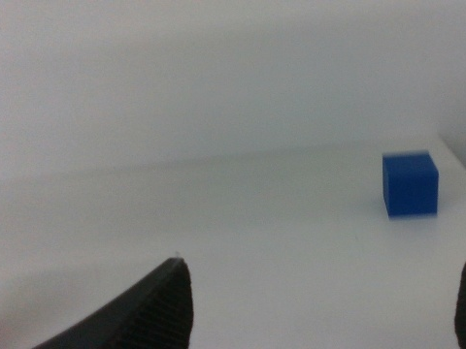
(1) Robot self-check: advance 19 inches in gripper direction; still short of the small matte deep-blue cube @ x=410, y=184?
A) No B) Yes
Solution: A) No
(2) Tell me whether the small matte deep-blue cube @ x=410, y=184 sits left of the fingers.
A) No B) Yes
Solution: A) No
